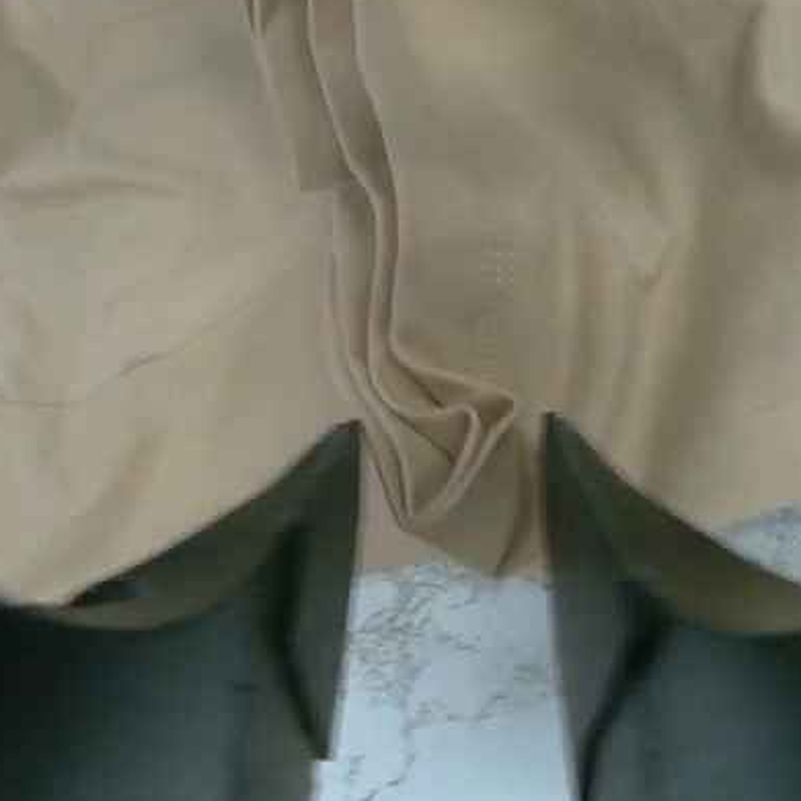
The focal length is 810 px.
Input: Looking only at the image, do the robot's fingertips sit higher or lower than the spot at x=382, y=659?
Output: higher
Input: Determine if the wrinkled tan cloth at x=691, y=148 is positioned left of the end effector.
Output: no
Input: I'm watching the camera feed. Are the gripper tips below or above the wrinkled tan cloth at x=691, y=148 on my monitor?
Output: below
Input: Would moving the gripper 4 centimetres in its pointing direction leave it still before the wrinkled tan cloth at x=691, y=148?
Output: yes
